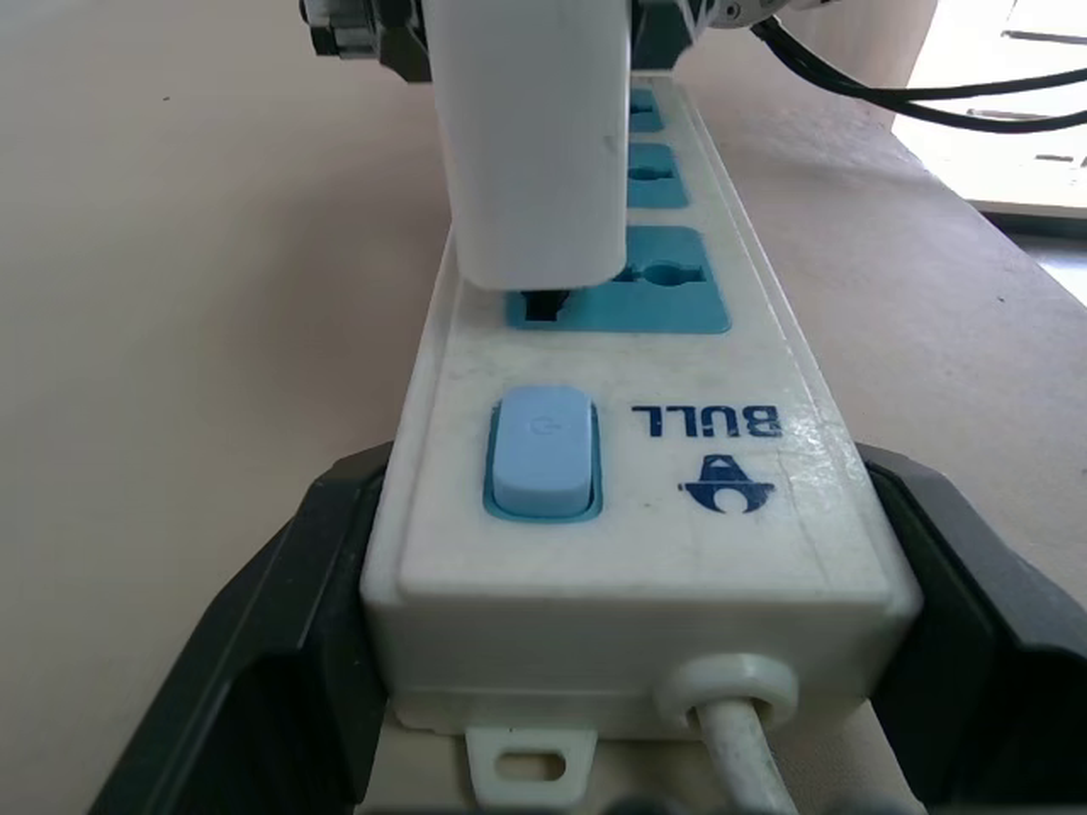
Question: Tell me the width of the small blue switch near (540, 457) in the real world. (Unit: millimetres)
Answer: 11 millimetres wide.

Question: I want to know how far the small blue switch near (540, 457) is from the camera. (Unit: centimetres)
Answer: Close to 7.4 centimetres.

